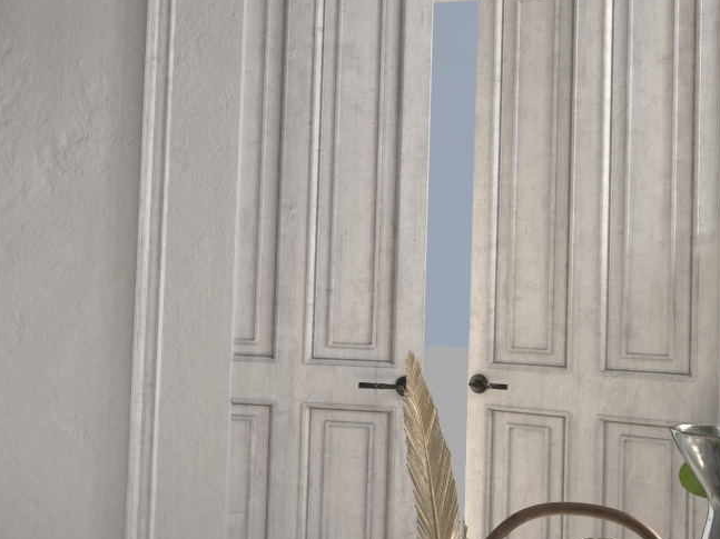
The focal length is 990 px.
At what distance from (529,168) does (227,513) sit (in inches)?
73.9

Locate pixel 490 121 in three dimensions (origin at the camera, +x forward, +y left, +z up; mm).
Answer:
(4180, -550, 625)

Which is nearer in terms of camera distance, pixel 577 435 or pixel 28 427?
pixel 577 435

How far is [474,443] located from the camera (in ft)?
13.6

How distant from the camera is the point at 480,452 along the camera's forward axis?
4119mm

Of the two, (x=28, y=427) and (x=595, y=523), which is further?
(x=28, y=427)

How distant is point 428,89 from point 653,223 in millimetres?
1002

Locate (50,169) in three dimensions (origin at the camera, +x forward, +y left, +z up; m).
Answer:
(4.25, 1.34, 0.43)

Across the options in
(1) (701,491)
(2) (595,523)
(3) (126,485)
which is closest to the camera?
(1) (701,491)

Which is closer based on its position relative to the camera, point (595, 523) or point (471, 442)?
point (595, 523)

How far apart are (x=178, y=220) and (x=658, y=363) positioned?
1.98 m

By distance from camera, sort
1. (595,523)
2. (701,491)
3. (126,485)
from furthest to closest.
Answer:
(126,485) > (595,523) > (701,491)

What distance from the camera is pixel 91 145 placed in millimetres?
4208

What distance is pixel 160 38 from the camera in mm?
4148

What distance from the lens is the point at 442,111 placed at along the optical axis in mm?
44133

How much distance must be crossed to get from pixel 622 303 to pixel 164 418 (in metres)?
1.89

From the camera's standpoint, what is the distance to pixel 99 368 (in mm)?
4142

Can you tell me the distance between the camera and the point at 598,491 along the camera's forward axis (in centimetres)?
380

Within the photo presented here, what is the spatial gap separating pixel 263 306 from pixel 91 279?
2.52 ft

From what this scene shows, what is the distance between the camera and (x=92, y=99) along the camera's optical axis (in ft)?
13.8

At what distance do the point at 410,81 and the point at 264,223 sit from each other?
2.69 ft

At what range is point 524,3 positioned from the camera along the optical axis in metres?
4.13

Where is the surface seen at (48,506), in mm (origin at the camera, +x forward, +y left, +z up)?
(4165, 1323, -1006)
